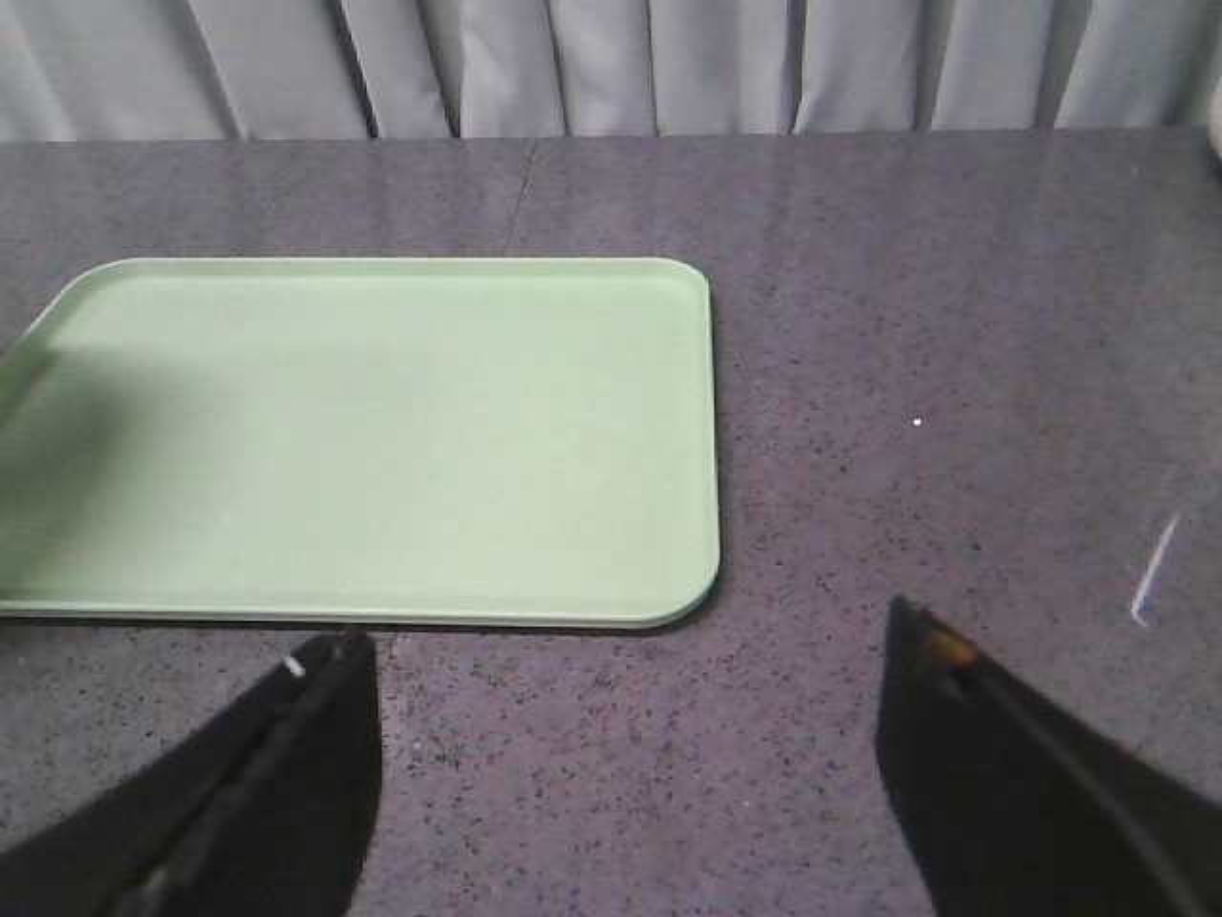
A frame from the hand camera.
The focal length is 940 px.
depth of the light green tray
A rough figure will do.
Looks like 0.45m.
